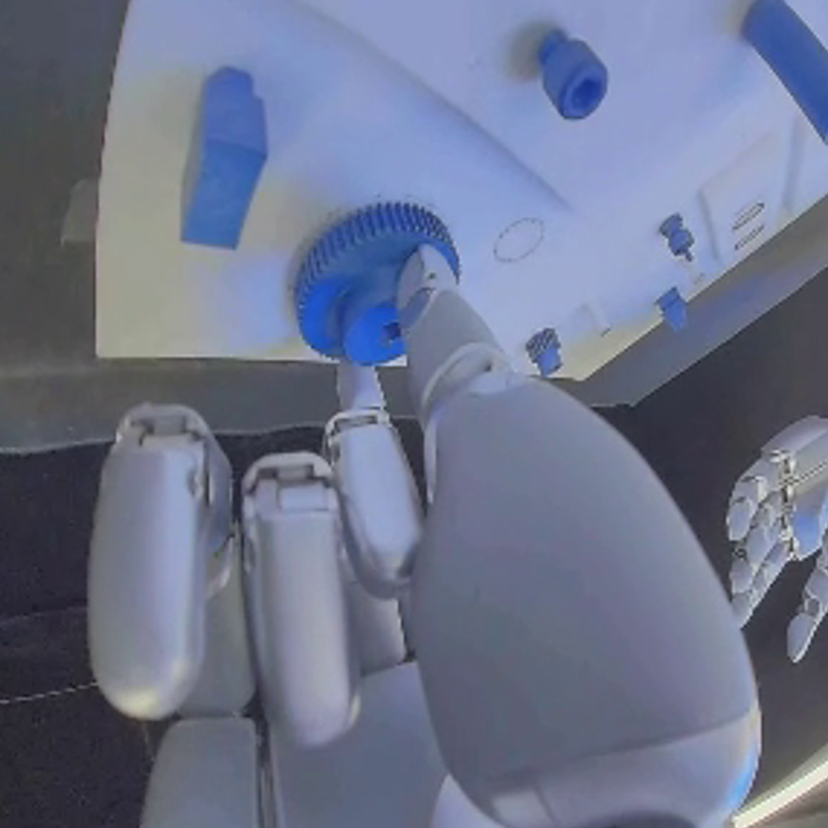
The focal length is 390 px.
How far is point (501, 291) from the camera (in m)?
0.19
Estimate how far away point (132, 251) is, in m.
0.08
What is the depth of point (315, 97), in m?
0.08
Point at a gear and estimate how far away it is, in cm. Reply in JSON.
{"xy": [379, 283], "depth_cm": 12.1}
